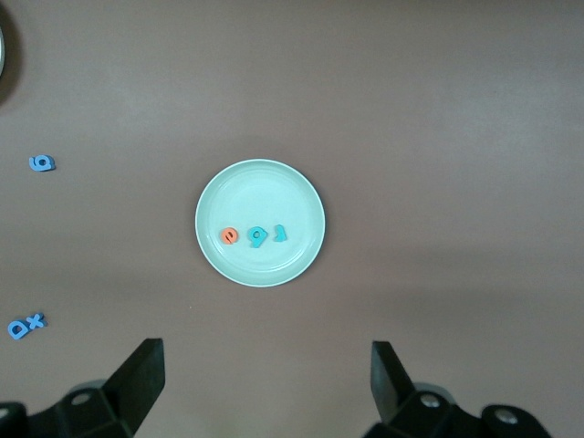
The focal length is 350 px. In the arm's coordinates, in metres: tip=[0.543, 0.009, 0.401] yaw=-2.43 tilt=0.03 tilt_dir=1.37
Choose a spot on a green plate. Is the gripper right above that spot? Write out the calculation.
Green plate: at (264, 188)
Going straight down, the gripper lands at: (291, 223)
Error right in the image ≈ -0.042 m
Error up in the image ≈ 0.057 m
Image right, in the arm's axes = (cos(yaw), sin(yaw)) = (cos(-2.43), sin(-2.43)) = (-0.757, -0.653)
Image up, in the arm's axes = (-sin(yaw), cos(yaw)) = (0.653, -0.757)
Move = error right × image right + error up × image up = -0.042 × (-0.757, -0.653) + 0.057 × (0.653, -0.757) = (0.069, -0.016) m
Target = tip + move = (0.543, 0.009) + (0.069, -0.016) = (0.612, -0.007) m
Distance to move = √(0.069² + (-0.016)²) = 0.071 m
Lined up (within 0.02 m)? 0.071 ≥ 0.02, so no
